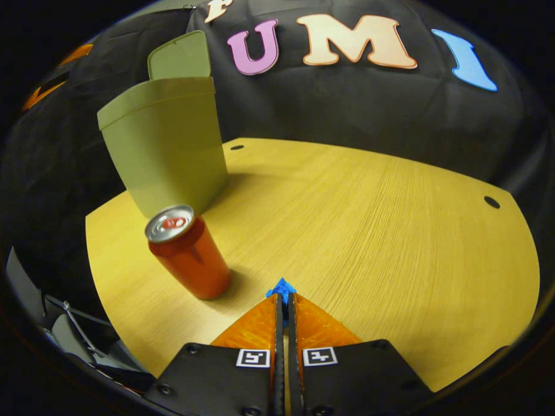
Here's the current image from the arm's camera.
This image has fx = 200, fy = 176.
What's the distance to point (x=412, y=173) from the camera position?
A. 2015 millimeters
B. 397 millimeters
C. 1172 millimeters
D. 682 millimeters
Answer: B.
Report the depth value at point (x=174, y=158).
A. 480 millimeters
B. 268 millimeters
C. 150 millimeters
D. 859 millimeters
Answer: B.
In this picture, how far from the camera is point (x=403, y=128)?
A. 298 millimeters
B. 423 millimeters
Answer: B.
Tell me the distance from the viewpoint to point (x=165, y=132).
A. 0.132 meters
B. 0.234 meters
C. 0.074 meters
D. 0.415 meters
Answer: B.
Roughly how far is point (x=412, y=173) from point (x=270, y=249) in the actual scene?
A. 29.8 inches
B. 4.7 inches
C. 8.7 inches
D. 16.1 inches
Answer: D.
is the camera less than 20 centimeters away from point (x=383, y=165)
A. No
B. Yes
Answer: A.
